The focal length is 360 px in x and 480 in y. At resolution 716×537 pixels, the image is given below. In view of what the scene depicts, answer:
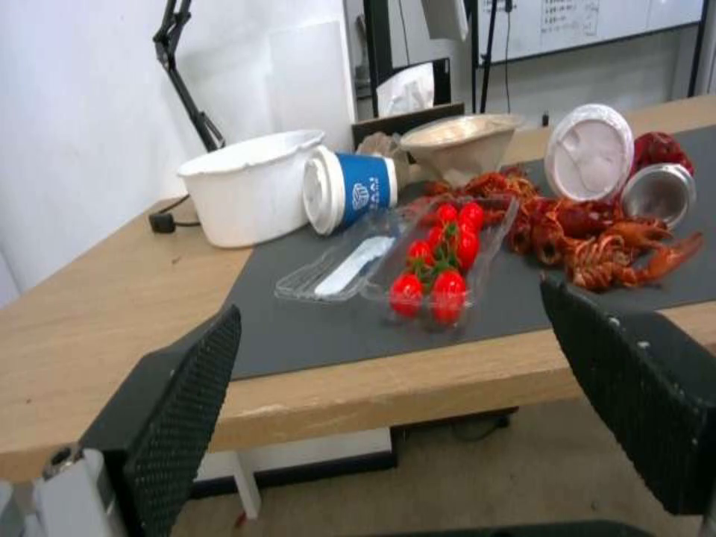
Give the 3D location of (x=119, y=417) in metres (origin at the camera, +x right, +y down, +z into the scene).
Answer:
(-0.050, 0.021, 0.074)

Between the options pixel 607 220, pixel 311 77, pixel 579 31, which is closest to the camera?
pixel 607 220

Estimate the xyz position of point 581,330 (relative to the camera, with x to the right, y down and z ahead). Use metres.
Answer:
(0.059, 0.011, 0.097)

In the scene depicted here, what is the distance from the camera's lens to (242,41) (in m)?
0.749

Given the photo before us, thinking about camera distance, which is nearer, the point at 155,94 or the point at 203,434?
the point at 203,434

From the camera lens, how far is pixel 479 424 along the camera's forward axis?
119.7cm

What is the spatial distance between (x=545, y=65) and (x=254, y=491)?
286.6 cm

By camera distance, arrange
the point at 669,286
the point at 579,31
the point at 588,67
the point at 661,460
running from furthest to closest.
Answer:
the point at 588,67 > the point at 579,31 > the point at 669,286 > the point at 661,460

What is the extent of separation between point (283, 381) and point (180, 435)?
0.183 meters

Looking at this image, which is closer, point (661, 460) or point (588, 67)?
point (661, 460)

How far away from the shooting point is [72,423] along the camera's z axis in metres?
0.263

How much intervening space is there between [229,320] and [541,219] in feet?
1.037

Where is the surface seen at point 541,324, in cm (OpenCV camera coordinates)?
(13.2, 2.5, 26.6)

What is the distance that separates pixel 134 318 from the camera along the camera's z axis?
385 millimetres

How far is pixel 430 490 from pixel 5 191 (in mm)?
1209

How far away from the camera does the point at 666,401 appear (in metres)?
0.071

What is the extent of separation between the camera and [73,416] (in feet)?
0.880

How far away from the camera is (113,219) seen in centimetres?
85.6

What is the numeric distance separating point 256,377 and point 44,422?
162 mm

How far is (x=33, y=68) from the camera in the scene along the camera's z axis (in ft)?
2.465

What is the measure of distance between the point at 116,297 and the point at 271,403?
0.309 m

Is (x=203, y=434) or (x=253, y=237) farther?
(x=253, y=237)

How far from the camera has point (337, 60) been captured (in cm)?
71.8
